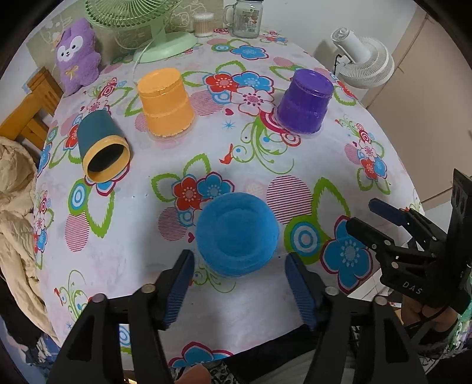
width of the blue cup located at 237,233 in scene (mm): 52
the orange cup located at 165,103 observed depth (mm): 168
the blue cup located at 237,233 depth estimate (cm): 11.1
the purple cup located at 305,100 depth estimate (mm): 179
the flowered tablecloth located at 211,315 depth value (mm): 165
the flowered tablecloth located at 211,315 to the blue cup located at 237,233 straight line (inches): 4.5
